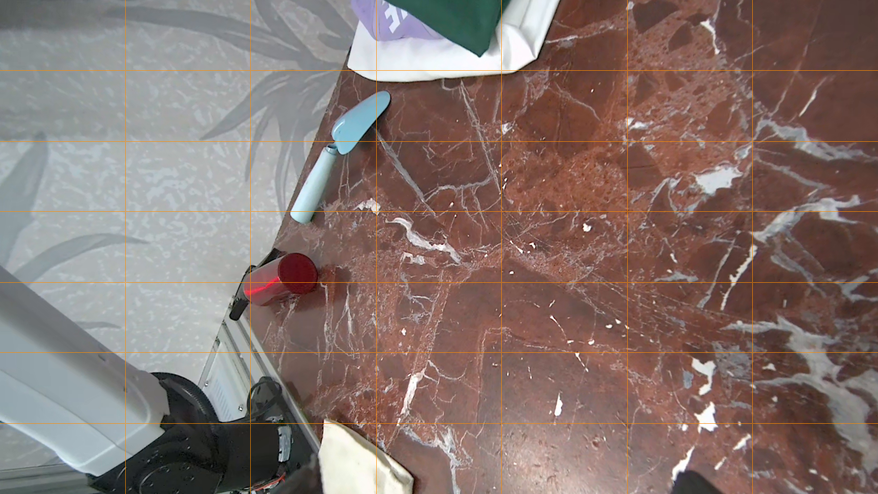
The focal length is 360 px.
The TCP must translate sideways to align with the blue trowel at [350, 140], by 16.5 cm to the left.
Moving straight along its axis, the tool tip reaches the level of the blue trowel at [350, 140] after 39.4 cm.
